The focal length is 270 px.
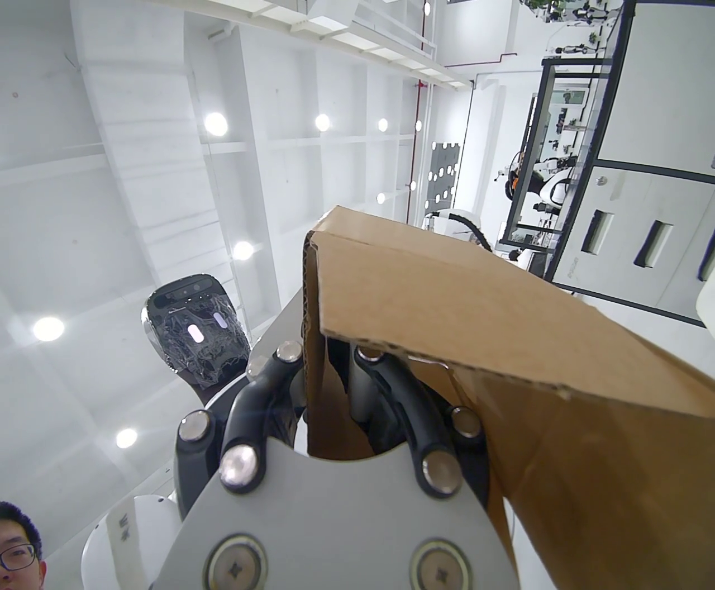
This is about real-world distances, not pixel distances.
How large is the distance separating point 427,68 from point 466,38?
108.8 cm

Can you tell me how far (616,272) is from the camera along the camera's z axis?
700 millimetres

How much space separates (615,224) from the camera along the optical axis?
0.666 m

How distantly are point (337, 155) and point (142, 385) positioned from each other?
4.795 meters

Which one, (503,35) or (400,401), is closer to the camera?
(400,401)

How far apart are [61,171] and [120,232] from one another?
0.862 meters

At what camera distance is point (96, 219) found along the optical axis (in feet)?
10.237

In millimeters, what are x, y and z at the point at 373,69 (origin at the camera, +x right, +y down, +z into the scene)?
(590, -4238, 4996)

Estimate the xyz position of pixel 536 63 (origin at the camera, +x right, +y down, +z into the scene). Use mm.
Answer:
(3579, -4139, 4473)

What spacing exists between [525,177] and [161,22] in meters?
4.414

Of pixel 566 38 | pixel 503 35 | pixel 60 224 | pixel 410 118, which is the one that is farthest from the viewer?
pixel 410 118

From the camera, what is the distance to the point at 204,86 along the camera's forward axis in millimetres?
3602

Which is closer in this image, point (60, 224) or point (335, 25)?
point (60, 224)

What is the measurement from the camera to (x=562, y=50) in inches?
154.65

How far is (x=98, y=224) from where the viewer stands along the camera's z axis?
3.140 m

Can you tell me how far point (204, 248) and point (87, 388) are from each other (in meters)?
2.255

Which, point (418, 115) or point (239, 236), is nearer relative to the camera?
point (239, 236)

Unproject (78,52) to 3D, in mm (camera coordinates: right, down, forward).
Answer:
(-2725, -2450, 2457)

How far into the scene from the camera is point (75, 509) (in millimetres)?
3148

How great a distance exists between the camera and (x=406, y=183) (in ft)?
21.647

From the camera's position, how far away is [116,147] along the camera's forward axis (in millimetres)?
3013

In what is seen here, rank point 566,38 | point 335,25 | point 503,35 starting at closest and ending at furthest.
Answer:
point 335,25, point 566,38, point 503,35

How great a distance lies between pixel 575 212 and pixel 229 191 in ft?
14.285
